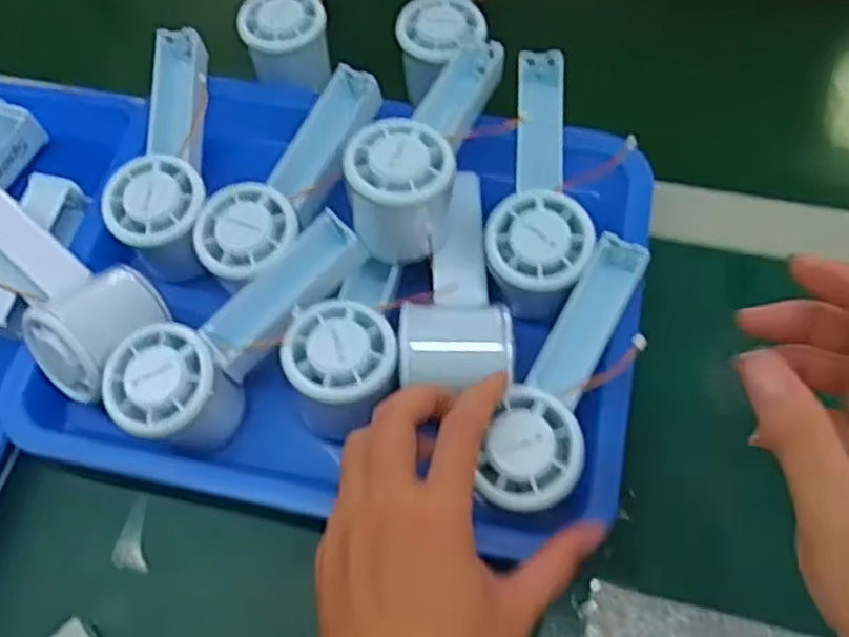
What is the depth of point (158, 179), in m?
0.455
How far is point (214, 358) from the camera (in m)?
0.395
